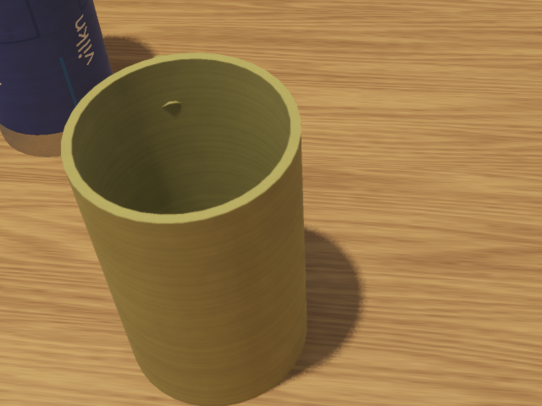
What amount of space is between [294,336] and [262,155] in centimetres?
6.7

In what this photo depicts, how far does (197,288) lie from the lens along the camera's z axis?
0.228m

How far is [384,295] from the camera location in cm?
31.5

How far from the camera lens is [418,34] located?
420 mm

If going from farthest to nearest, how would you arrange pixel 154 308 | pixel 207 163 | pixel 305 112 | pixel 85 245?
pixel 305 112, pixel 85 245, pixel 207 163, pixel 154 308

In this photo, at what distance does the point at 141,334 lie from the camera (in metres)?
0.261

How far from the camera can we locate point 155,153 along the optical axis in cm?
27.4

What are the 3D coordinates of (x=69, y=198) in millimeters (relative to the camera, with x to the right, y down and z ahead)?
(-92, -2, 357)

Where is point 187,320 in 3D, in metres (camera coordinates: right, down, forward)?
(-0.026, 0.036, 0.242)

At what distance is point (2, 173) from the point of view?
0.369 m

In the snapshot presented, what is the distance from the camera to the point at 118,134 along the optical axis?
256 millimetres

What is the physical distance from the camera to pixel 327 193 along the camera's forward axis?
1.152ft

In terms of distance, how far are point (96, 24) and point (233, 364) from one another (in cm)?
17.4

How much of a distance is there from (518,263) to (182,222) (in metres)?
0.172

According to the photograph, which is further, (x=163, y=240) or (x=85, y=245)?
(x=85, y=245)

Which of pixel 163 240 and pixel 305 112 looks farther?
pixel 305 112

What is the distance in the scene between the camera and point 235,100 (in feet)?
0.844

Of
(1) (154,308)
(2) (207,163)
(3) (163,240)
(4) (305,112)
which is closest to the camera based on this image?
(3) (163,240)

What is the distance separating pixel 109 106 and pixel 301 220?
0.230 feet

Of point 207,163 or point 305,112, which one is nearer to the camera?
point 207,163

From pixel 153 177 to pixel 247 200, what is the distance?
8.2 centimetres

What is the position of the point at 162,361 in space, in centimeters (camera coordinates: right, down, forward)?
(-3.7, 5.5, 26.9)

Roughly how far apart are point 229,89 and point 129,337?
0.318 ft
